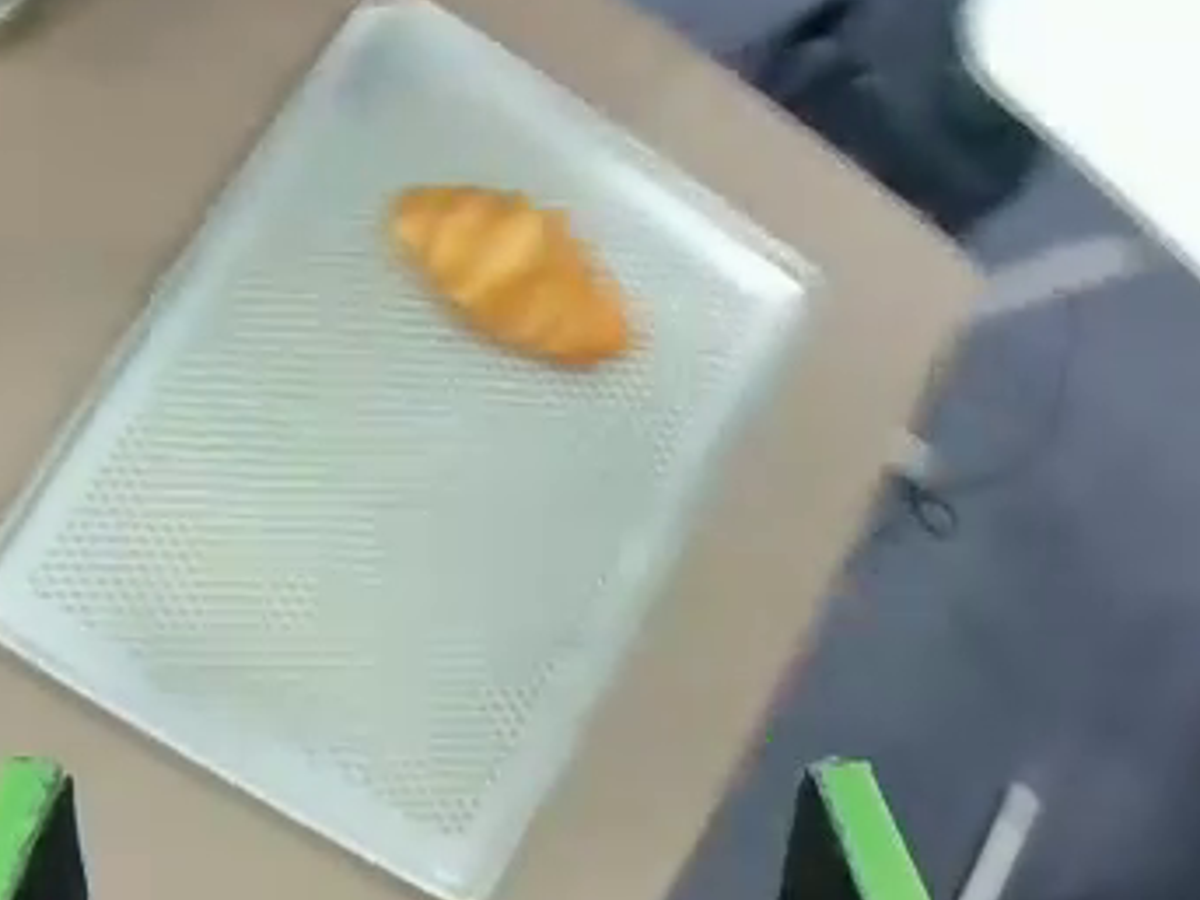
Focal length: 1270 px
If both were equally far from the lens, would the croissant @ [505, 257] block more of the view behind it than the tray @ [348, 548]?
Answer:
no
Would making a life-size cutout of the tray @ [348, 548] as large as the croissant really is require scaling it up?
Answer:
no
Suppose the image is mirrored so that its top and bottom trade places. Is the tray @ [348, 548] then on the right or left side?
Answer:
left
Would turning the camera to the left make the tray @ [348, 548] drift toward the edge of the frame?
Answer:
no
